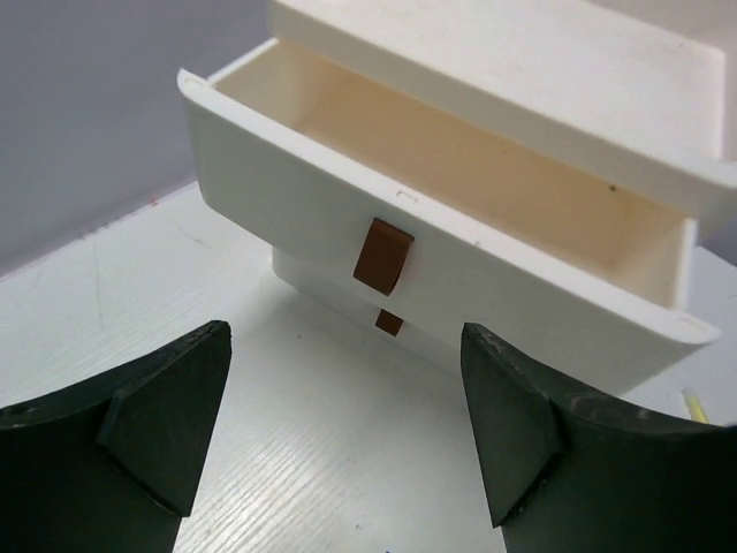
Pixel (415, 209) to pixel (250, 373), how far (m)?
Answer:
0.241 m
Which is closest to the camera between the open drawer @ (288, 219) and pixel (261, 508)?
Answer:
the open drawer @ (288, 219)
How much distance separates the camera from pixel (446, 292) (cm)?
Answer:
21.5 cm
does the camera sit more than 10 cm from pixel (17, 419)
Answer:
no
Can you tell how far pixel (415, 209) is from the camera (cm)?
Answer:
19.2 cm
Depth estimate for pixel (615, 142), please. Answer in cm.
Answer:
20.3 cm
